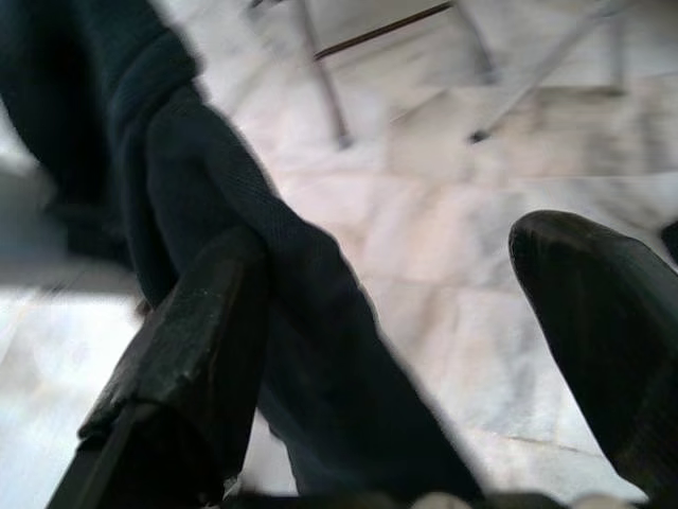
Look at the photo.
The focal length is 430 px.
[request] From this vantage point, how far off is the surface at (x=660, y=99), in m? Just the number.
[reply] 0.91
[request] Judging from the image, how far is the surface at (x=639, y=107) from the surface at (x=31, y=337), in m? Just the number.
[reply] 1.44
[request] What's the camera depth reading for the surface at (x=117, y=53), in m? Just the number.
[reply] 0.11
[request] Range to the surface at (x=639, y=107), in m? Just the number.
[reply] 0.92
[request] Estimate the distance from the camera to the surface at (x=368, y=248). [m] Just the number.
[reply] 0.92
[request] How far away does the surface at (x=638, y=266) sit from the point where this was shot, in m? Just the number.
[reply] 0.07
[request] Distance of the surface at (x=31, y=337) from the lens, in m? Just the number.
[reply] 0.98
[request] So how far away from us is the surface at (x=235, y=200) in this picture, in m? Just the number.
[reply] 0.09
